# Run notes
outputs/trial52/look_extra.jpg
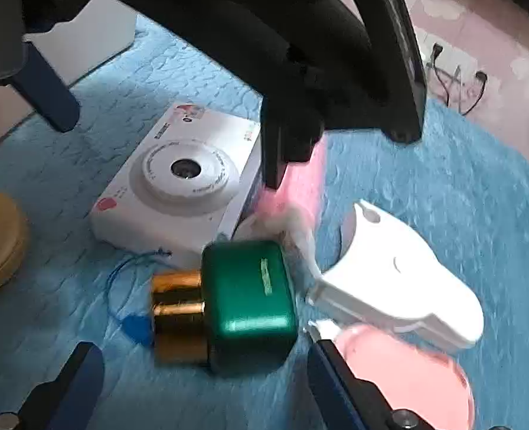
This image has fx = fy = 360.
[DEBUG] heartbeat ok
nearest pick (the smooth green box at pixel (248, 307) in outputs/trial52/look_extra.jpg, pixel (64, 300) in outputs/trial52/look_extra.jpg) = the smooth green box at pixel (248, 307) in outputs/trial52/look_extra.jpg
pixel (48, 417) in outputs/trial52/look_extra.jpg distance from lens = 2.5 in
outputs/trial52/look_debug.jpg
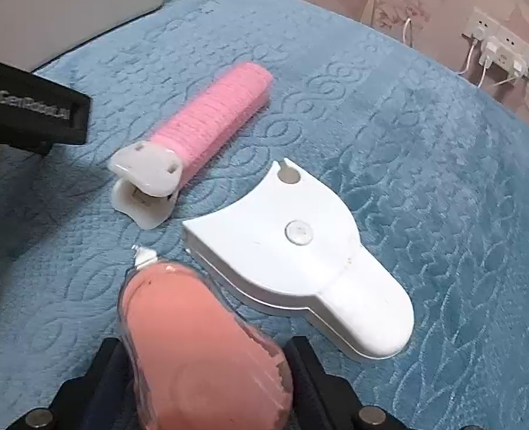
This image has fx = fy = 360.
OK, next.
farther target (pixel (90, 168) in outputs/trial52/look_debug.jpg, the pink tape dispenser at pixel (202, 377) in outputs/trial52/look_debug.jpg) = pixel (90, 168) in outputs/trial52/look_debug.jpg
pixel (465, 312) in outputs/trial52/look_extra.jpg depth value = 5.9 in
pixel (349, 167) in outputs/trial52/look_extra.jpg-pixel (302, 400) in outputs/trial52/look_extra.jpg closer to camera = pixel (302, 400) in outputs/trial52/look_extra.jpg
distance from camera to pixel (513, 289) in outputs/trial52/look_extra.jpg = 7.5 in
